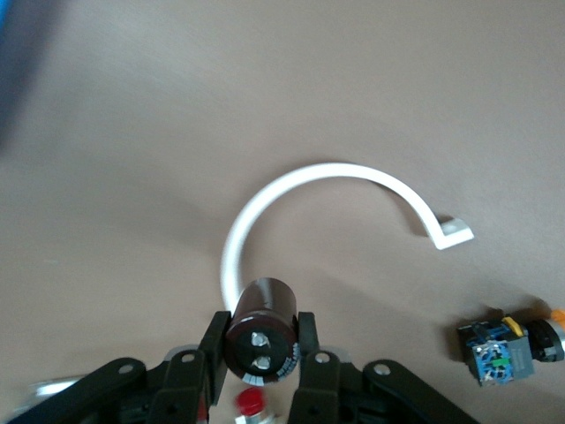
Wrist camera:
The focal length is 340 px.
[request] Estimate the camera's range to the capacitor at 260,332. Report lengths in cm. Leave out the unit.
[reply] 13.5
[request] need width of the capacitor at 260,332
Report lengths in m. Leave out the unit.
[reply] 0.029
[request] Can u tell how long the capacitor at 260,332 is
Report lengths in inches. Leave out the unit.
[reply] 1.9
